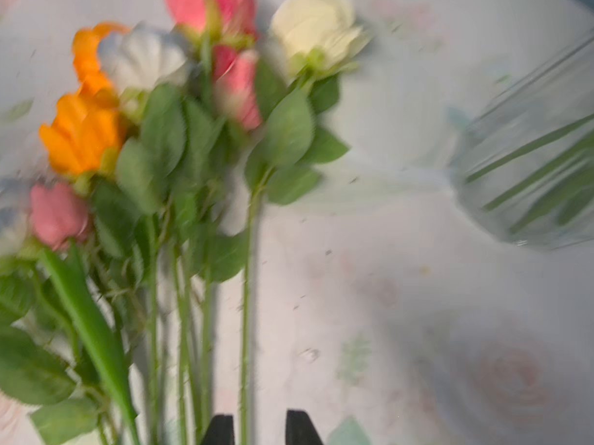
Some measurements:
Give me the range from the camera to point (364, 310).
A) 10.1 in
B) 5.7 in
A
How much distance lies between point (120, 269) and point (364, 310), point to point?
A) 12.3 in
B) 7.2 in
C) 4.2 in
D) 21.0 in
B
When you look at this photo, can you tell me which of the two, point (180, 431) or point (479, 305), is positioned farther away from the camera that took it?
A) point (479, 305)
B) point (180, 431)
A
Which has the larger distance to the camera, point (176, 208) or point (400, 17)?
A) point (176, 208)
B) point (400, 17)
B
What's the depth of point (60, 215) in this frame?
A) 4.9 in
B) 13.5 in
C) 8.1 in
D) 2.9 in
C
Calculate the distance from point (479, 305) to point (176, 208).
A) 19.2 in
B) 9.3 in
B
